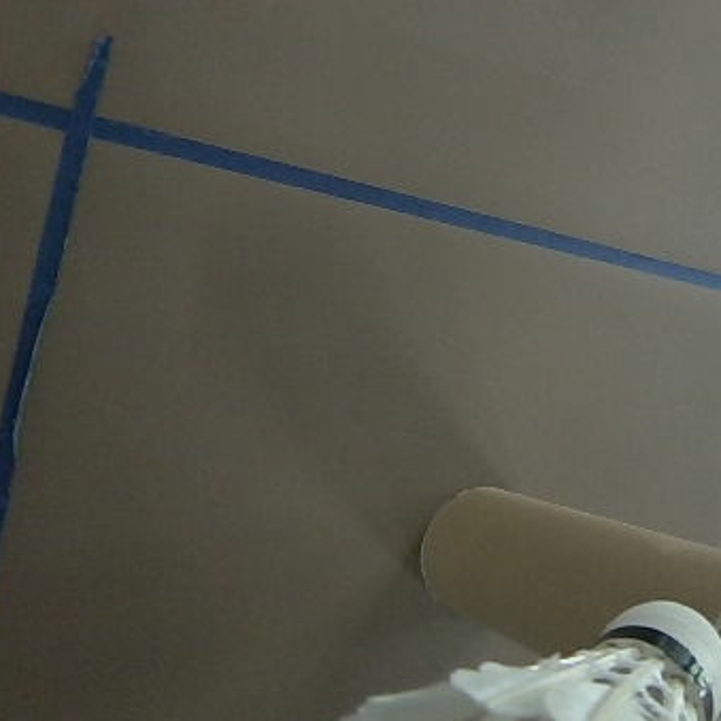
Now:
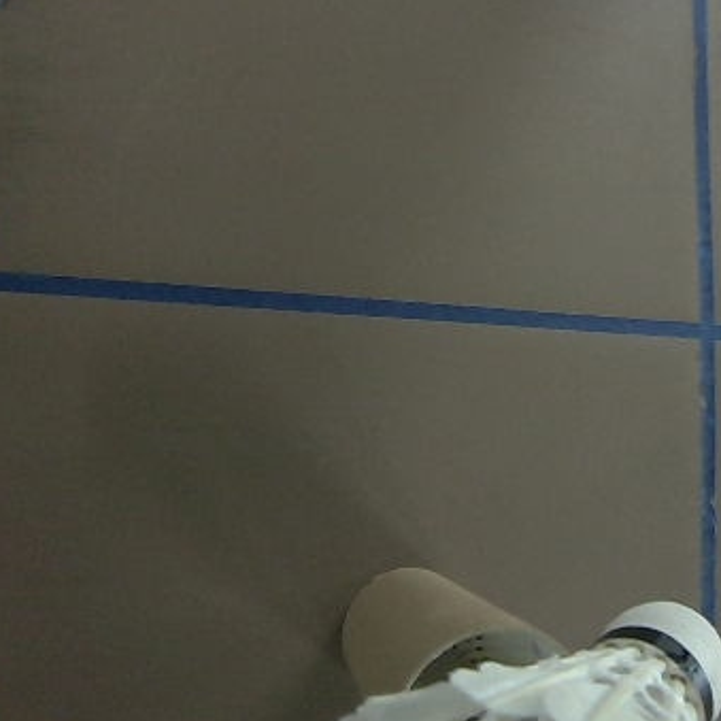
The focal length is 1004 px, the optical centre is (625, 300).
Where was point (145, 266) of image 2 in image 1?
[273, 143]
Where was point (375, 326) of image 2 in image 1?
[484, 242]
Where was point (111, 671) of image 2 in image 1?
[201, 564]
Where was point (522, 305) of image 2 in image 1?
[614, 242]
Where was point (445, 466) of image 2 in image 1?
[531, 391]
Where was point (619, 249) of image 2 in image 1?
[702, 202]
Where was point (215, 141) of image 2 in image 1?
[355, 20]
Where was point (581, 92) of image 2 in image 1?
[690, 40]
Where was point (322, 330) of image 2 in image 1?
[436, 239]
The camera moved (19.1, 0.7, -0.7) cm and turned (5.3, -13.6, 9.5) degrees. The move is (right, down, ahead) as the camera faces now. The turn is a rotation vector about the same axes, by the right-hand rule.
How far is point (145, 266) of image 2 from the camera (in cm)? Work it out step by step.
In image 1: (273, 143)
Lens distortion: small
Without the rotation = (273, 143) rotated by (-5.3, 13.6, -9.5) degrees = (513, 280)
Shift in x = 513 - 145 = 368 px
Pixels from centre = 513 - 625 = -112 px
Depth = (focal length * move right - pixels from centre * move ahead) / shift = (1004 * 19.1 - (-112) * (-0.7)) / 368 = (19176.4 - 78.4) / 368 = 19098 / 368 = 51.9 cm
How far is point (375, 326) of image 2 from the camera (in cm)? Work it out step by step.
In image 1: (484, 242)
Lens distortion: small
Without the rotation = (484, 242) rotated by (-5.3, 13.6, -9.5) degrees = (723, 339)
Shift in x = 723 - 375 = 348 px
Pixels from centre = 723 - 625 = 98 px
Depth = (focal length * move right - pixels from centre * move ahead) / shift = (1004 * 19.1 - 98 * (-0.7)) / 348 = (19176.4 - (-68.6)) / 348 = 19245 / 348 = 55.3 cm
